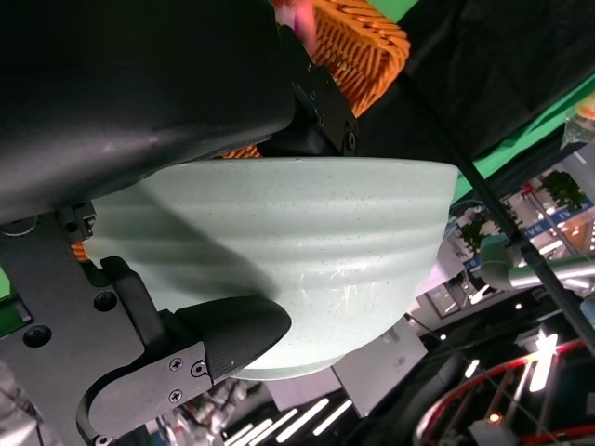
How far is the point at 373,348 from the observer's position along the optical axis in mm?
1273

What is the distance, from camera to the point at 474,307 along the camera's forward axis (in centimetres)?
418.5

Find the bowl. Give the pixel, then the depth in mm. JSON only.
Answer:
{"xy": [289, 242], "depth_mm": 102}

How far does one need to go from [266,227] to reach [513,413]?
3738mm

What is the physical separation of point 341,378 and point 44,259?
48.22 inches

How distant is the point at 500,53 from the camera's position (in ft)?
1.976

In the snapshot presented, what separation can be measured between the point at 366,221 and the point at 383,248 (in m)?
0.014

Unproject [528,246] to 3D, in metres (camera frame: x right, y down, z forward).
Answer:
(0.315, 0.032, 0.507)

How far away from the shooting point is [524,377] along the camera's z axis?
330.5 centimetres

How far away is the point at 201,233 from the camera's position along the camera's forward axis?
0.327 feet

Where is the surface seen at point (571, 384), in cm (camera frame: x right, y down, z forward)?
(230.3, 138.3, 309.8)

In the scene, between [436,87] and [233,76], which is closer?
[233,76]

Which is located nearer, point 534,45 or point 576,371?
point 534,45

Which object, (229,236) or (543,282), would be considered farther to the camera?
(543,282)

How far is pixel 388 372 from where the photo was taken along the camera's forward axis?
4.106 feet

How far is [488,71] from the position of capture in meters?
0.622

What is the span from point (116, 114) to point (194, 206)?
0.162 ft

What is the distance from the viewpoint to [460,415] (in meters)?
3.365
